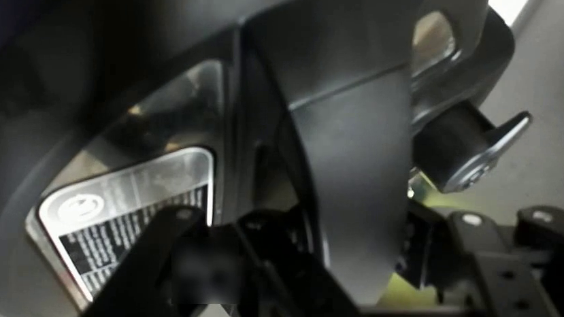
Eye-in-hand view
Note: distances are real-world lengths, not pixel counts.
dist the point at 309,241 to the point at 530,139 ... 10.4 inches
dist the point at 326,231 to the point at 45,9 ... 3.1 inches
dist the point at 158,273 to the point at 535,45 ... 13.0 inches
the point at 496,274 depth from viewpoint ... 3.9 inches
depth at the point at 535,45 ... 13.7 inches
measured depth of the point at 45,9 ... 3.7 inches
